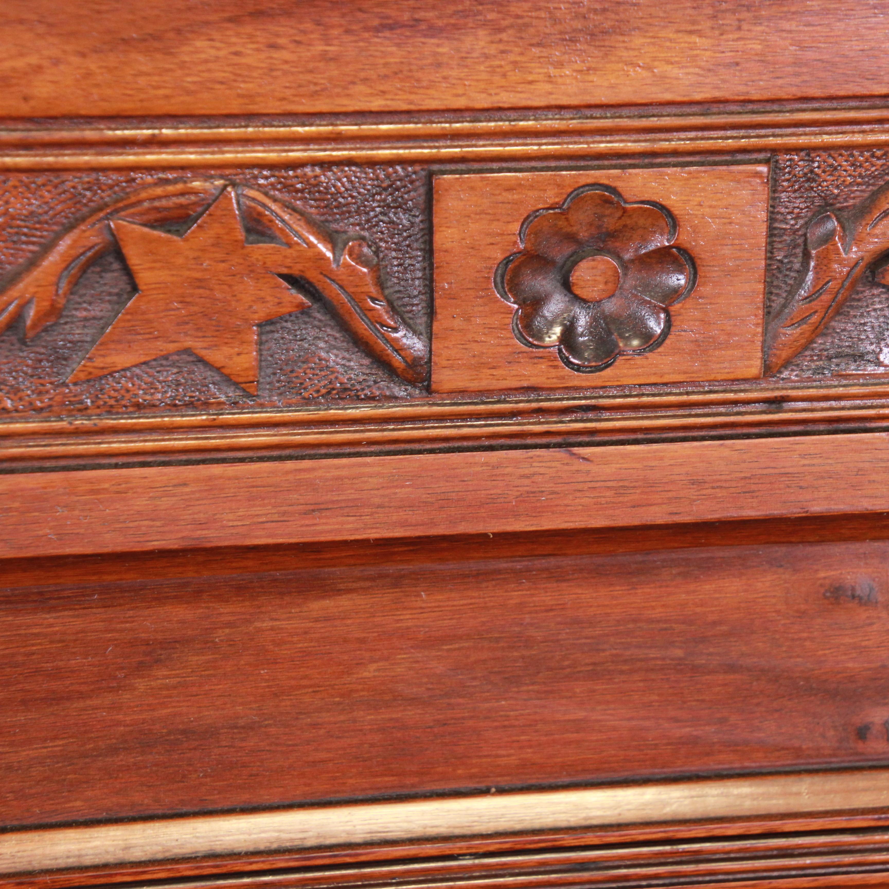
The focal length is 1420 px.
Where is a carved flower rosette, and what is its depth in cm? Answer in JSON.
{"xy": [595, 277], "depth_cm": 34.4}
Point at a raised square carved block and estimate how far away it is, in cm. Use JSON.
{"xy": [597, 276], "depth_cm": 34.4}
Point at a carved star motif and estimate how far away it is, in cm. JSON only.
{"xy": [195, 296], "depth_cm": 33.2}
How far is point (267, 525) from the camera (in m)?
0.345
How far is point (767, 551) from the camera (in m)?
0.374
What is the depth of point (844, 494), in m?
0.360
